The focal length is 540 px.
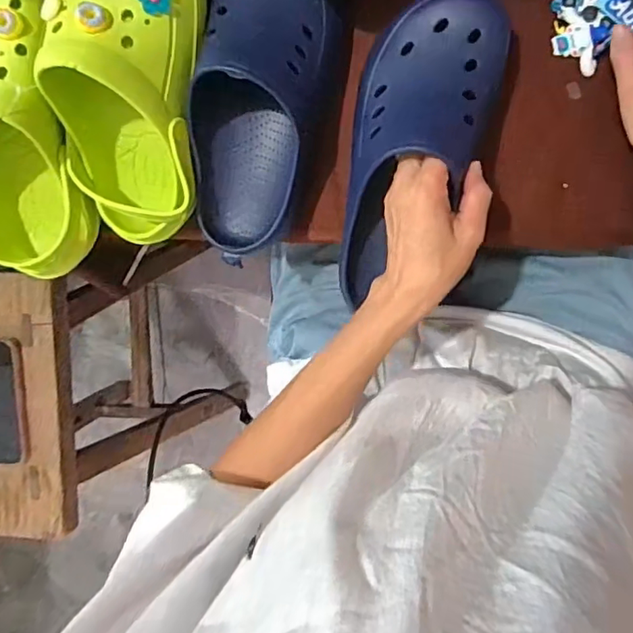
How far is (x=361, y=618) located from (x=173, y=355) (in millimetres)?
1096

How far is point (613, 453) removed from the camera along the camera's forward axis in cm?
31.3

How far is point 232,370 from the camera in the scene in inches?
49.59

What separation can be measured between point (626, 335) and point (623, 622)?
1.237ft

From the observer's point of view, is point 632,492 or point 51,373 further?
point 51,373

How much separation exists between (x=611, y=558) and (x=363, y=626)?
0.371 feet

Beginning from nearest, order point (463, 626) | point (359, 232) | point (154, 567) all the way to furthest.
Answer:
1. point (463, 626)
2. point (154, 567)
3. point (359, 232)

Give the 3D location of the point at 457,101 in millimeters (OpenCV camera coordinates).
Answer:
(106, -163, 369)

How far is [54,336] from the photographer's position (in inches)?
29.63

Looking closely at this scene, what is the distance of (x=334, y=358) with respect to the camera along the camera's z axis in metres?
0.415

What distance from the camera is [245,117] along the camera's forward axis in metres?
0.453

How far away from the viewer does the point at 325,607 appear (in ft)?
0.795

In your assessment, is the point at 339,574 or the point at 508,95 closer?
the point at 339,574

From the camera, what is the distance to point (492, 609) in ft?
0.792

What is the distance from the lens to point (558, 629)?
22.2 centimetres

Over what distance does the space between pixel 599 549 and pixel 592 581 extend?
2.0cm

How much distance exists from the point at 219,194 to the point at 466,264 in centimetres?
22.4

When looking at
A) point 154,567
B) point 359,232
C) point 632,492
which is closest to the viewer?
point 632,492

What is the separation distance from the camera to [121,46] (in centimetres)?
38.2

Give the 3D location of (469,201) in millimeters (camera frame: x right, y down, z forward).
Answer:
(112, -88, 375)

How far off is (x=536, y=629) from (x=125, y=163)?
0.449 meters

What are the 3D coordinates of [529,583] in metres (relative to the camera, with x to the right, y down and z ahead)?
(0.089, 0.104, 0.244)

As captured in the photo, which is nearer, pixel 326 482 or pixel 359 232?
pixel 326 482
